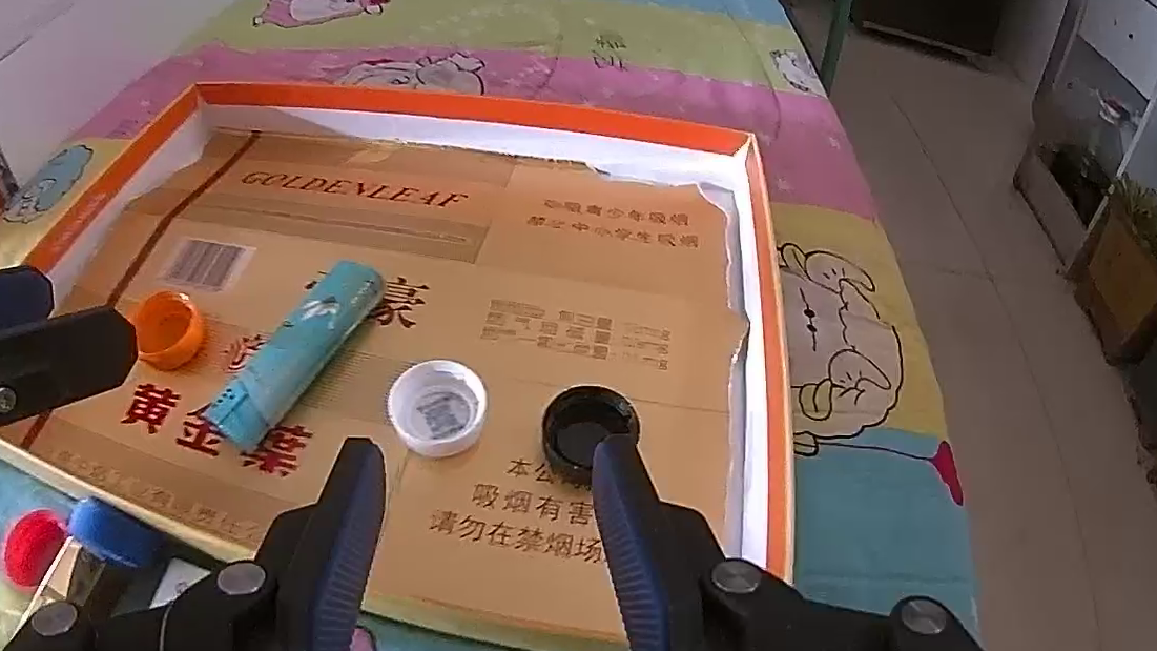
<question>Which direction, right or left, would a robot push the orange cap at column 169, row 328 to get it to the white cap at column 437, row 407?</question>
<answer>right</answer>
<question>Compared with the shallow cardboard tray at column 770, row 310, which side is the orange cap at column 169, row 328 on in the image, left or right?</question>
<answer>left</answer>
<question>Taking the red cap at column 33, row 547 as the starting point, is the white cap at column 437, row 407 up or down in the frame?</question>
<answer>up</answer>
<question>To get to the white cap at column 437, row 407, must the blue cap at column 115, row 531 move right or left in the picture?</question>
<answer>right</answer>
